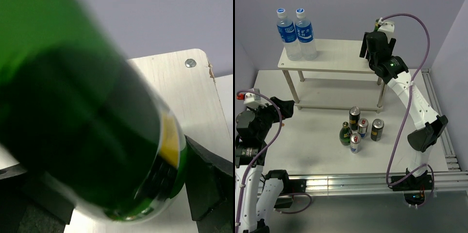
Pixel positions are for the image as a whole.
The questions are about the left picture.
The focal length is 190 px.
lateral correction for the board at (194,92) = right
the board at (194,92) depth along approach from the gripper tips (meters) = 0.063
